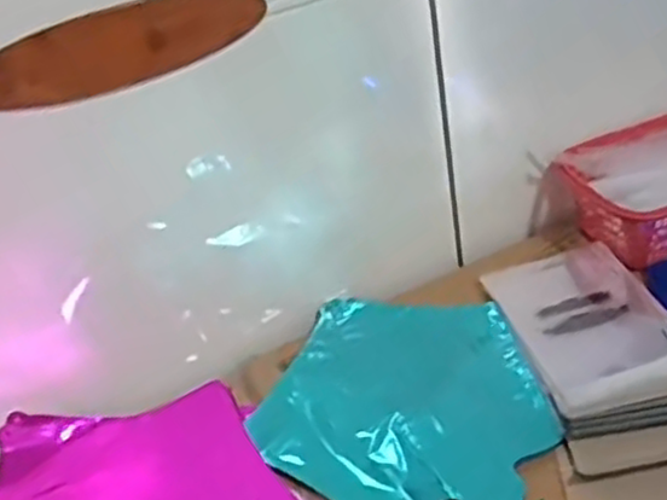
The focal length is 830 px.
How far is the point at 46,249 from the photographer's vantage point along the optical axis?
693 millimetres

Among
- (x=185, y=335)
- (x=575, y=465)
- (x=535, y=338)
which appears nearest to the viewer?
(x=575, y=465)

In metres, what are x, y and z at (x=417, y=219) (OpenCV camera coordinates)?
(0.079, -0.028, 0.773)

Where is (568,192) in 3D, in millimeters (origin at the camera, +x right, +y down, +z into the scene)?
(228, -57, 791)

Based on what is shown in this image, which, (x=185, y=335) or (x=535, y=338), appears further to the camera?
(x=185, y=335)

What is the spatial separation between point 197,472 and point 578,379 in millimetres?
298

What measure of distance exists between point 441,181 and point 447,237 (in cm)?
5.8

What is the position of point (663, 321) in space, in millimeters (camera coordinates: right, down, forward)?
(278, 60, 665)

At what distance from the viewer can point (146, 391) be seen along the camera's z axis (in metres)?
0.73

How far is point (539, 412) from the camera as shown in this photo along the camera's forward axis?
611 mm

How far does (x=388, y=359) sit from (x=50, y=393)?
0.26 metres

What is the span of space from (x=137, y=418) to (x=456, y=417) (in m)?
0.26

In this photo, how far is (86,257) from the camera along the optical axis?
706 millimetres

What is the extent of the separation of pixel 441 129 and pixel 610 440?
12.03 inches

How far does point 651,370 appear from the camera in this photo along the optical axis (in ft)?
2.05

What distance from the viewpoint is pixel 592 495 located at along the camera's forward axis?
0.55 m

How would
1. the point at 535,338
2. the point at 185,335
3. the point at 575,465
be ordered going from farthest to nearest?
the point at 185,335 > the point at 535,338 > the point at 575,465

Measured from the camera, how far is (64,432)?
2.303 ft

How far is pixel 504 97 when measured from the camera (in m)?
0.77

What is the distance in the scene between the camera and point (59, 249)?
69.8 cm

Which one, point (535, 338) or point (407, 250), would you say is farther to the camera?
point (407, 250)

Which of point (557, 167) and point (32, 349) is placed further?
point (557, 167)

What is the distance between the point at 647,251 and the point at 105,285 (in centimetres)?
46.3
